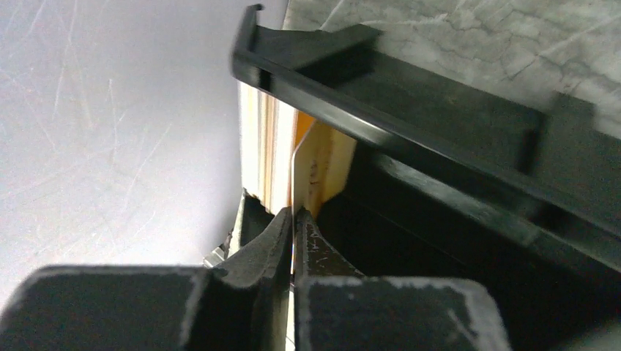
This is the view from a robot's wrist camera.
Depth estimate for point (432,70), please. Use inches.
Depth: 5.9 inches.
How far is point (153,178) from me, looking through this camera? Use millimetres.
Its depth is about 235 millimetres.
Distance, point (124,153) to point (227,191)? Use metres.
Around 0.158 metres.
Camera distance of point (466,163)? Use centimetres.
8.3 centimetres or so.
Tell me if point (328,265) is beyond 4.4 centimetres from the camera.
Yes.
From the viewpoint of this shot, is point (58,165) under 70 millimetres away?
No.
